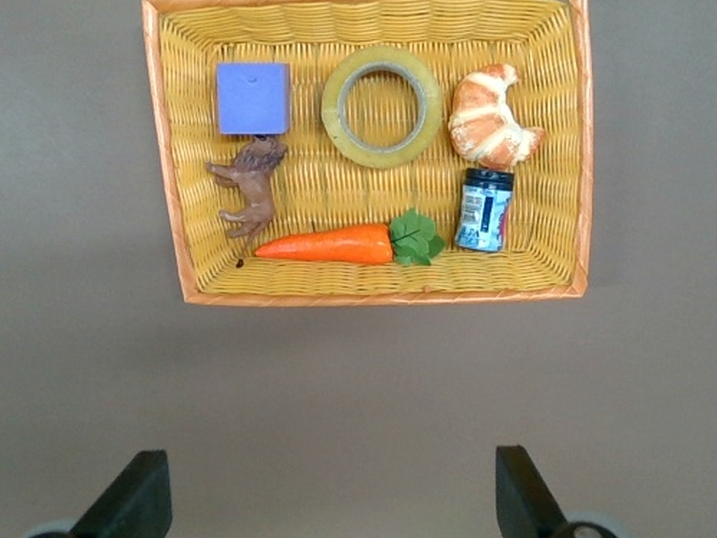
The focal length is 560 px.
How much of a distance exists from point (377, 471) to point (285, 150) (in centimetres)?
37.5

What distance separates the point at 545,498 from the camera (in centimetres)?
12.1

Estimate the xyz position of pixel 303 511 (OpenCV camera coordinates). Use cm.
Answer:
(-6.4, 28.5, 66.2)

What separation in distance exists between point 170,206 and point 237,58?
6.34 inches

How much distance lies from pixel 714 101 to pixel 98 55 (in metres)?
0.621

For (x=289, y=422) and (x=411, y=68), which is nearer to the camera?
(x=411, y=68)

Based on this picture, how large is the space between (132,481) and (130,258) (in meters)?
0.511

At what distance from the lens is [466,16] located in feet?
1.633

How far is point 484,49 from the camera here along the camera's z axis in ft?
1.755

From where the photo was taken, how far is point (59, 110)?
570 mm

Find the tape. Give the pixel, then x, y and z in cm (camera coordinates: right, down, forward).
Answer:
(380,108), at (2.2, -16.1, 55.4)

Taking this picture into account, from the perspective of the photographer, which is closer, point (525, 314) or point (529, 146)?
point (529, 146)

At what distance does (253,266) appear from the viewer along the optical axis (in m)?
0.576

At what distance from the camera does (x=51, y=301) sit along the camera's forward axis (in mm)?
617

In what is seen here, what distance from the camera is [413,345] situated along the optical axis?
611 mm

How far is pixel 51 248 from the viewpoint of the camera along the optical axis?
0.603 metres

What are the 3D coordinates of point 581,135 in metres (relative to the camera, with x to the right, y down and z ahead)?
(0.205, -0.123, 0.503)

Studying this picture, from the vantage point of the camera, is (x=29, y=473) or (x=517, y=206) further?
(x=29, y=473)
